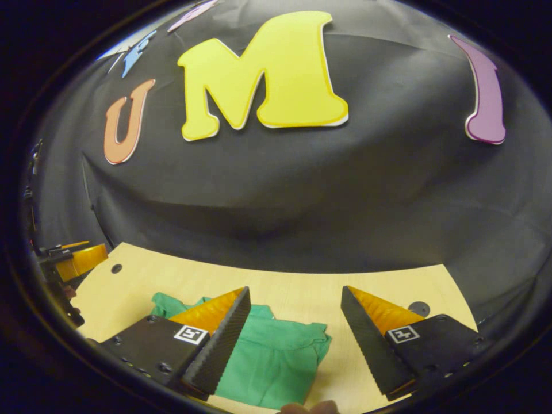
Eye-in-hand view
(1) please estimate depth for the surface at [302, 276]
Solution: 38.9 cm
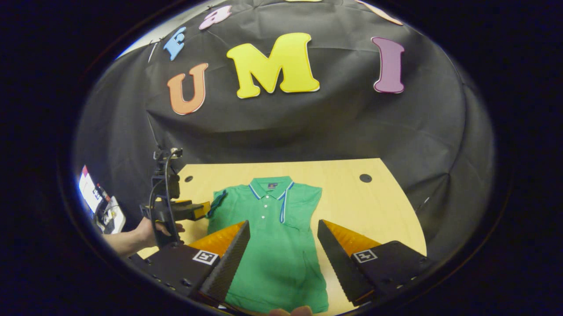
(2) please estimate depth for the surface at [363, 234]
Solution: 31.0 cm
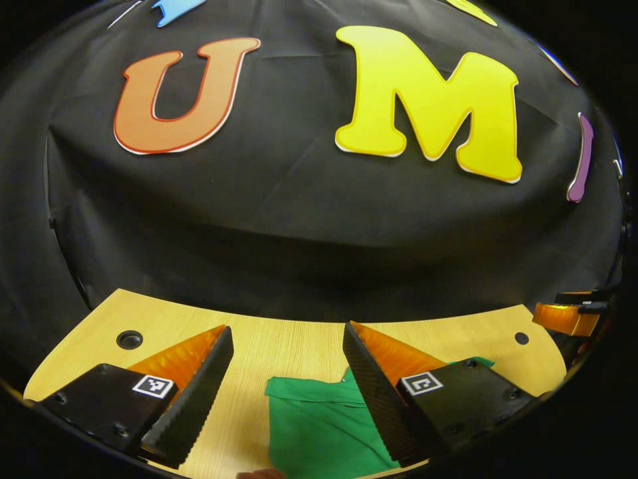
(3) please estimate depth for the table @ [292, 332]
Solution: 34.0 cm
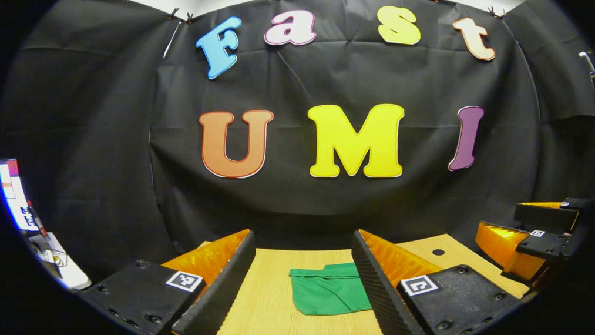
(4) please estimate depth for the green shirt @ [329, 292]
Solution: 43.6 cm
